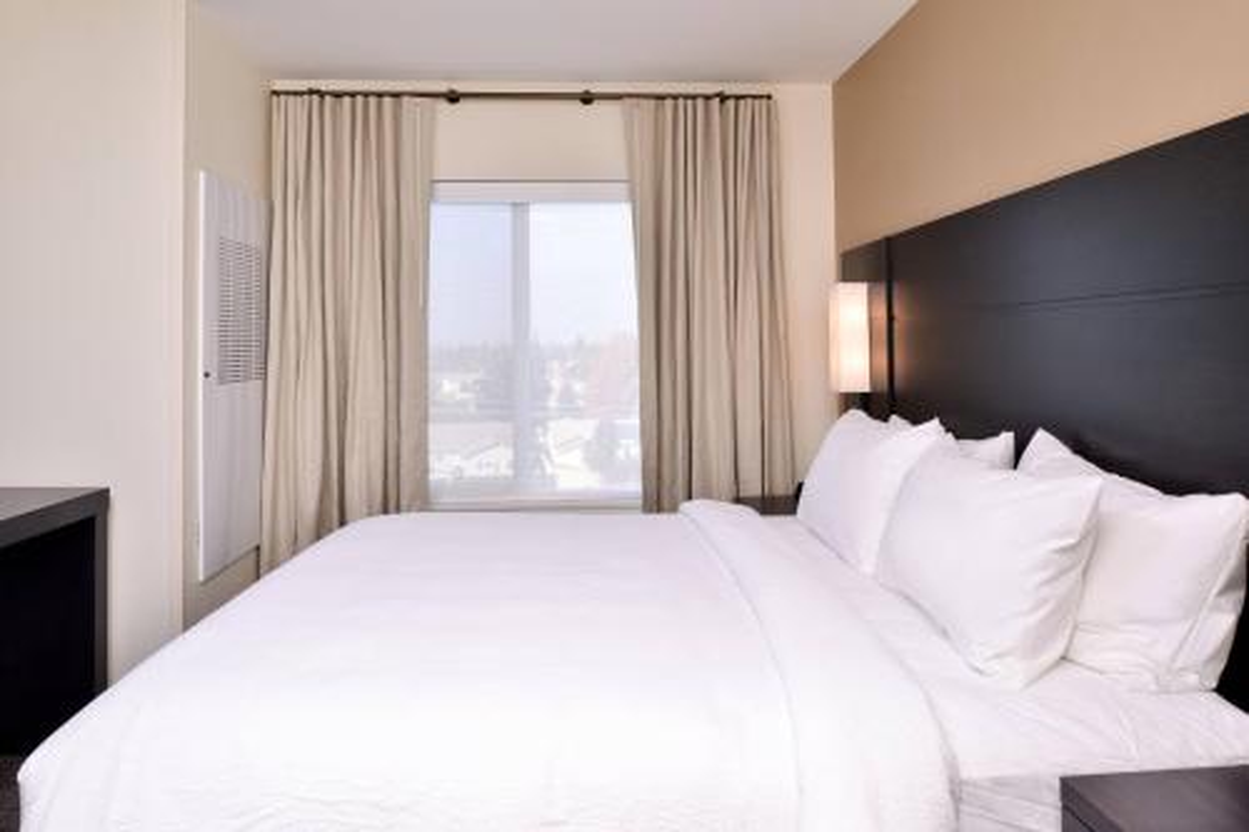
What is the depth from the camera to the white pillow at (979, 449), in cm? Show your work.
Opposite edges: (890, 424), (1015, 443)
Actual size across the line of sight ≈ 32.0 cm
Apparent size = sqrt((1015 - 890)^2 + (443 - 424)^2) = 126 px
Focal length ≈ 820 px
Distance from the camera = focal length * actual size / apparent size = 820 * 32.0 / 126 = 208.3 cm
